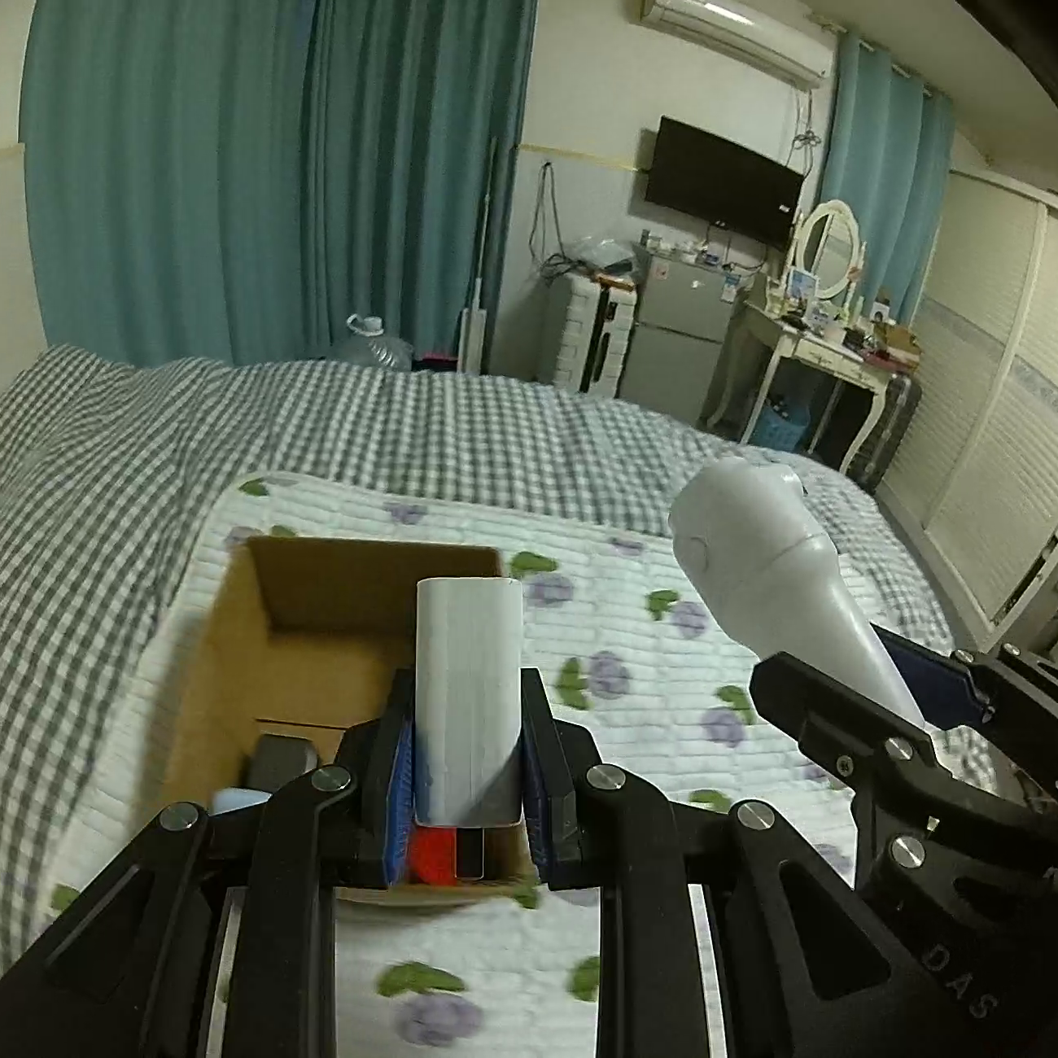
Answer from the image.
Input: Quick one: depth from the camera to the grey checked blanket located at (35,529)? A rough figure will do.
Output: 35 cm.
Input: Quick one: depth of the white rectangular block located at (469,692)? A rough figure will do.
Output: 10 cm.
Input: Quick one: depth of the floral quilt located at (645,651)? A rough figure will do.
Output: 43 cm.
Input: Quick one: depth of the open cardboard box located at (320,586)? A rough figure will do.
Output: 36 cm.
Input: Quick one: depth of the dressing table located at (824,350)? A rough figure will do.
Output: 157 cm.
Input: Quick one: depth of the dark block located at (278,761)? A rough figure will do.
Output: 29 cm.
